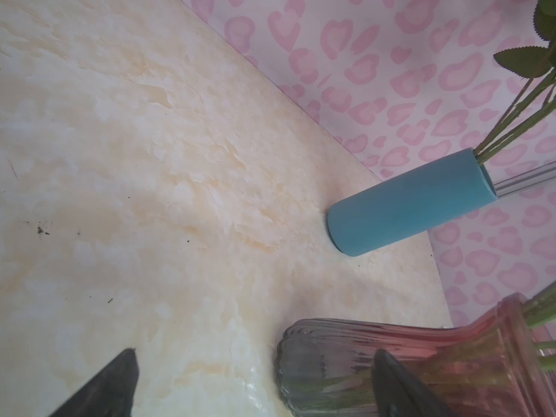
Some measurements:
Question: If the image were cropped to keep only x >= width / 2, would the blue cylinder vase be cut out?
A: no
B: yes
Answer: A

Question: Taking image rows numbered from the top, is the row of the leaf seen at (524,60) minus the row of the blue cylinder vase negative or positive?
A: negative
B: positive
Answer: A

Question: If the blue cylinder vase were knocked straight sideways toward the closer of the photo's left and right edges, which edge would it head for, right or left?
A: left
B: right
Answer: B

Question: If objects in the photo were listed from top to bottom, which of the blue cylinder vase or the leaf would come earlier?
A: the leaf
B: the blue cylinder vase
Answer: A

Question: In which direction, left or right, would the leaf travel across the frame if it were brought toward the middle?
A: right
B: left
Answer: B

